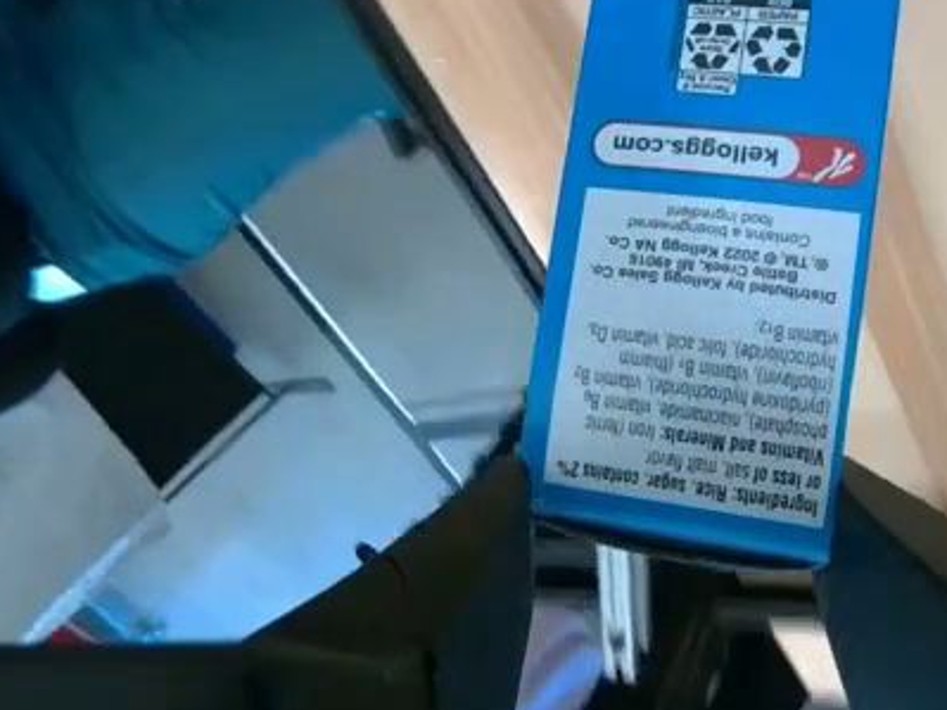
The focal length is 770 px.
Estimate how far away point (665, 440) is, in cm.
9.7
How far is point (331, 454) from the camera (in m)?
2.572
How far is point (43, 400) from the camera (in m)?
1.919
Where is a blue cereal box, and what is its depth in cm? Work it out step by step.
Position in the image: (703, 307)
Endpoints: (557, 210), (868, 251)
Size in pixels = sqrt((868 - 557)**2 + (251 - 210)**2) = 314 px
Physical size ~ 4.1 cm
Distance from the camera = focal length * physical size / size in pixels = 770 * 4.1 / 314 = 10.1 cm
